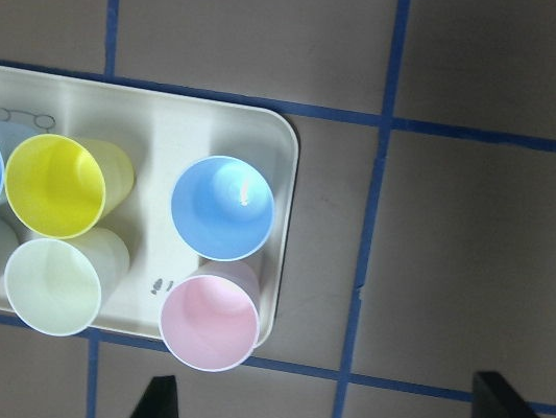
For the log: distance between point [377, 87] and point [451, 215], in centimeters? approx 12.9 cm
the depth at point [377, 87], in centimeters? About 40.3 cm.
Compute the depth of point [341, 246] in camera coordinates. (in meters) Depth: 0.433 m.
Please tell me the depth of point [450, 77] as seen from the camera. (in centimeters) Close to 39.7 cm.
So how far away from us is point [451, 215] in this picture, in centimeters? About 41.9 cm from the camera.
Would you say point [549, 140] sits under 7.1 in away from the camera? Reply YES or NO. NO
